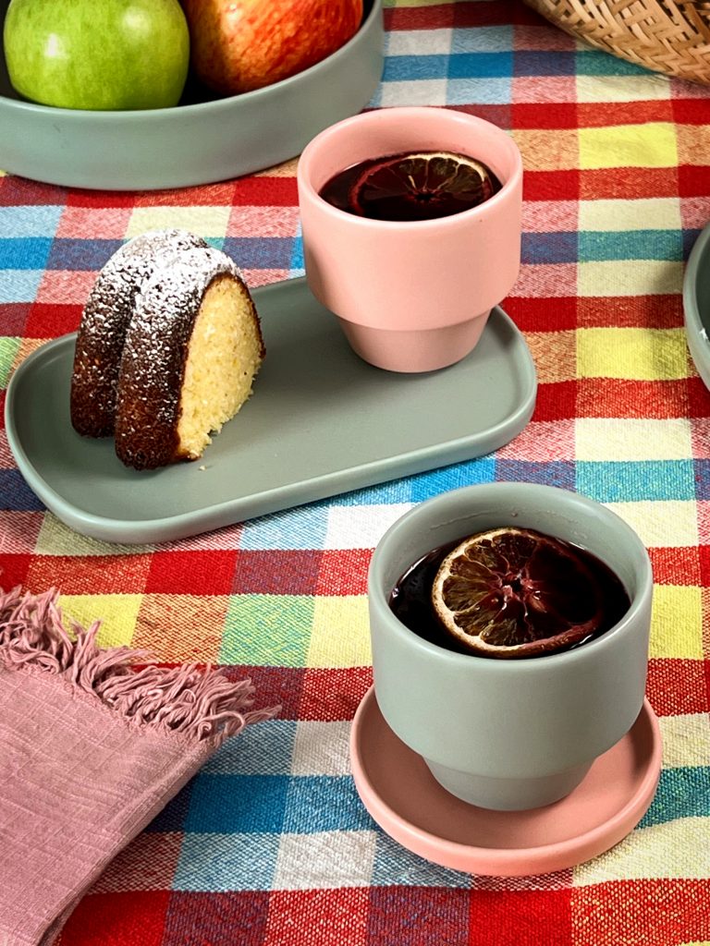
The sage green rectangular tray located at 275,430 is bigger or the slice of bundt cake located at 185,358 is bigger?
sage green rectangular tray
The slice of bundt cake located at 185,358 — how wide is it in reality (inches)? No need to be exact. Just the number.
2
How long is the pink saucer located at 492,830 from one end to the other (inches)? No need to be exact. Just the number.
4
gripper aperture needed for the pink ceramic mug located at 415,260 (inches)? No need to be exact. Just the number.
3
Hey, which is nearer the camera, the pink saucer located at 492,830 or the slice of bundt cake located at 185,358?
pink saucer
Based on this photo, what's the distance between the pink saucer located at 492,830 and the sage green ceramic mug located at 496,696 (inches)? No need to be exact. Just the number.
3
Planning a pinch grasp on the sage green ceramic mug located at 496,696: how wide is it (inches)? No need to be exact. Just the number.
3
